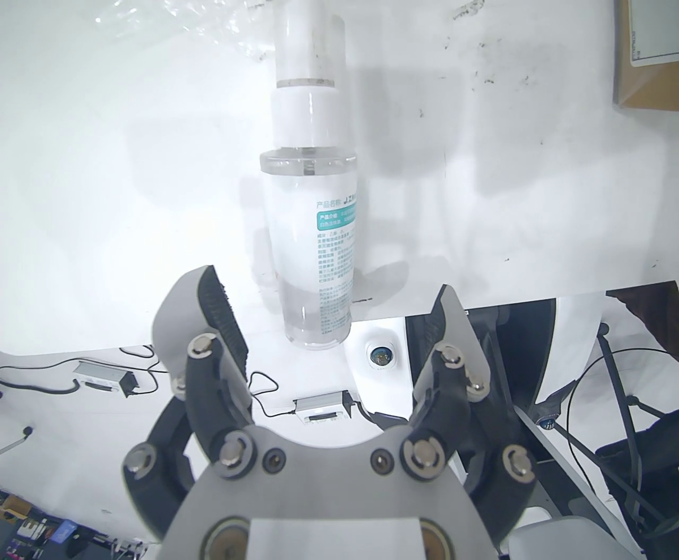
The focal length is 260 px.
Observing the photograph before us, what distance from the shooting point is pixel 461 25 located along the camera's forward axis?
0.293 feet

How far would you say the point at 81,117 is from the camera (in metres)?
0.11

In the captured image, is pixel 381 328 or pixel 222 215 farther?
pixel 381 328

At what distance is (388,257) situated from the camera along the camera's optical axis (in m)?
0.15

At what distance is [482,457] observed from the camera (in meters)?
0.06

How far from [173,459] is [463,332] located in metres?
0.10

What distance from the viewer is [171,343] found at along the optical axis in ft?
0.27

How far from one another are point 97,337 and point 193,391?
0.19 metres

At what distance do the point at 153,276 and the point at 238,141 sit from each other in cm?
10.2

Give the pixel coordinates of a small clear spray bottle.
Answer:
[312,233]

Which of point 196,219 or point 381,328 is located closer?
point 196,219

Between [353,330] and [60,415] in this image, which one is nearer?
[353,330]

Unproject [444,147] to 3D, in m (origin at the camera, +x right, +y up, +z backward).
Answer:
(0.053, 0.062, -0.114)

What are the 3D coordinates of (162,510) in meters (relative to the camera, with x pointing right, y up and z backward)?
(-0.040, -0.054, -0.054)

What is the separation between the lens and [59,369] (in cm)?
115.0

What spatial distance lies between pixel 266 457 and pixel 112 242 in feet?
0.52

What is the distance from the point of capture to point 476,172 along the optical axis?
0.391 feet

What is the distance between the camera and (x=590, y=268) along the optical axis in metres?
0.14
